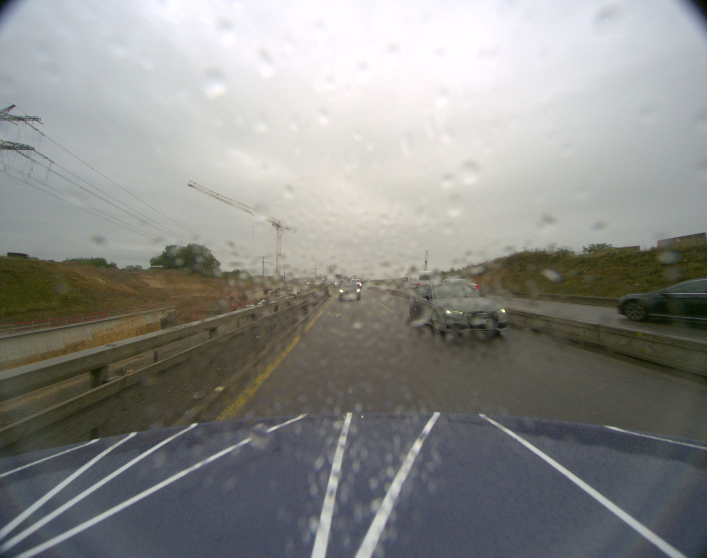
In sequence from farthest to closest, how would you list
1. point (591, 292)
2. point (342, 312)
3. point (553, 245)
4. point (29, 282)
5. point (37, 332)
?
point (29, 282)
point (37, 332)
point (553, 245)
point (591, 292)
point (342, 312)

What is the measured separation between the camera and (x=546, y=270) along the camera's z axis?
83.7 ft

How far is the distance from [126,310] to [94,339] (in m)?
6.71

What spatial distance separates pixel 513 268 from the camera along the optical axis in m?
30.4

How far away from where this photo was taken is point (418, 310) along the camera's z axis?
869cm

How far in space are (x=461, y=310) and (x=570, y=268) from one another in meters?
22.8

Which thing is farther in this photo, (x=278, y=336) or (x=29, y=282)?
(x=29, y=282)

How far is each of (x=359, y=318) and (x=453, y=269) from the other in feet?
163

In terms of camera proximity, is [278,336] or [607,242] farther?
[607,242]

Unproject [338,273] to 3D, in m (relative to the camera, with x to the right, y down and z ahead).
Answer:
(-3.74, -1.31, 63.53)

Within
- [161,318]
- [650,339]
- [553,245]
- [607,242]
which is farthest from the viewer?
[607,242]

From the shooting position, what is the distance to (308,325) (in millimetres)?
9954

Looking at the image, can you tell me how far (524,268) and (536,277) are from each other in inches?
110

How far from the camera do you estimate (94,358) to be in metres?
34.3

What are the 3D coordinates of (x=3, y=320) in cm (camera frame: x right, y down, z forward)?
(-4215, 497, 3055)

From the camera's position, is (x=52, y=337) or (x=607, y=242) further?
(x=607, y=242)

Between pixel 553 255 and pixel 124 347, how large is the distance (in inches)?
2348

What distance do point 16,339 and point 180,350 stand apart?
44490mm

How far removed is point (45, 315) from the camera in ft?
113

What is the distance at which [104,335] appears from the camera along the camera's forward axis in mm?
38944

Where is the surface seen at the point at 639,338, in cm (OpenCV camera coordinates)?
(730, 152, 666)

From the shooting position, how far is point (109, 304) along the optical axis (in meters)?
44.9

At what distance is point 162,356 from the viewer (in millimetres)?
3085
